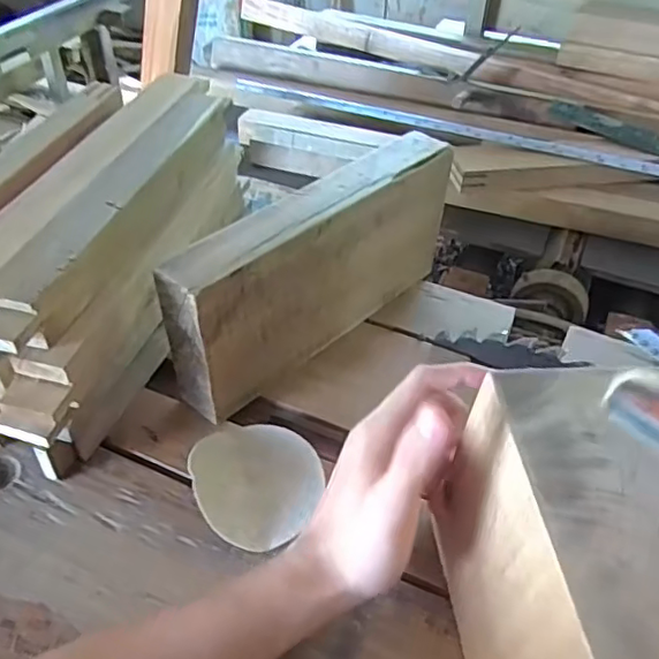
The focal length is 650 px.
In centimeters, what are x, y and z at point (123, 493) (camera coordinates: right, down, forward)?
(-13.7, 10.9, 43.2)

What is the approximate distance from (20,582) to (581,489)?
1.048 ft

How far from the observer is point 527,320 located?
0.714 meters

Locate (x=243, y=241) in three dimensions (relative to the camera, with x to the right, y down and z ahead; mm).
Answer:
(-56, -58, 425)

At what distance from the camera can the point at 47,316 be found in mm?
372

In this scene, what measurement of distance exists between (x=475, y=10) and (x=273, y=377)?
97.5 centimetres

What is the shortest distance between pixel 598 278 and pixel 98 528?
635 millimetres

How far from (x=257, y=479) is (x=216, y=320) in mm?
112

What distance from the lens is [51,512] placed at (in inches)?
16.58

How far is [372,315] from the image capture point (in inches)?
22.58

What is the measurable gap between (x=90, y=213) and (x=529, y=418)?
0.981ft

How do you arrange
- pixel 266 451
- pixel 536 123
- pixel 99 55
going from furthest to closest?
pixel 99 55
pixel 536 123
pixel 266 451

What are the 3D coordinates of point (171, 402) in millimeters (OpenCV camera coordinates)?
(-120, 56, 494)

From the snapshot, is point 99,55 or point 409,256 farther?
point 99,55

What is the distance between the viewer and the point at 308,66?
107.4cm

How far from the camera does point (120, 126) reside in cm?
50.3

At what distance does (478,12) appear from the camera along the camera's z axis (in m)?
1.188

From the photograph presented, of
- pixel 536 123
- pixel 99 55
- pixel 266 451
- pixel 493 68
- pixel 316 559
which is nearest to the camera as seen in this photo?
pixel 316 559

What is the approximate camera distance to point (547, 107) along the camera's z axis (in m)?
0.927

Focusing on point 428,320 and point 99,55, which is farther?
point 99,55

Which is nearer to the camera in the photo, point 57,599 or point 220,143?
point 57,599

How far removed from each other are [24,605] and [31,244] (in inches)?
8.37

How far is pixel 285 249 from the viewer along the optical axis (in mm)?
430
